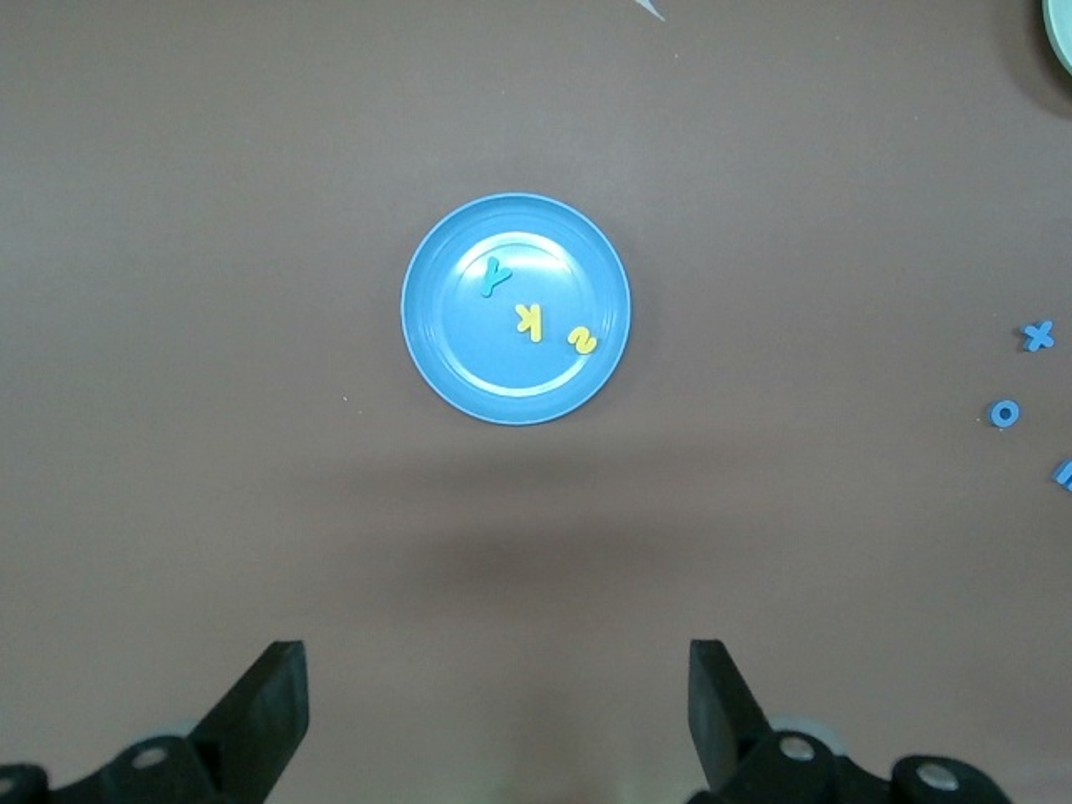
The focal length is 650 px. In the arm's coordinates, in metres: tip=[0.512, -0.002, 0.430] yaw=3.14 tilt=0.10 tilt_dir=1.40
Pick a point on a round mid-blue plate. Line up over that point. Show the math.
Round mid-blue plate: pixel (515, 288)
Spot straight below the gripper: (537, 388)
Gap right in the image ≈ -0.018 m
Gap up in the image ≈ 0.088 m
Image right, in the arm's axes = (cos(yaw), sin(yaw)) = (cos(3.14), sin(3.14)) = (-1.000, 0.002)
Image up, in the arm's axes = (-sin(yaw), cos(yaw)) = (-0.002, -1.000)
Move = gap right * image right + gap up * image up = -0.018 * (-1.000, 0.002) + 0.088 * (-0.002, -1.000) = (0.018, -0.088) m
Goal = tip + move = (0.512, -0.002) + (0.018, -0.088) = (0.530, -0.090) m
Length of the move = sqrt(0.018^2 + (-0.088)^2) = 0.090 m
Lined up before the move (within 0.02 m)? 0.090 >= 0.02, so no
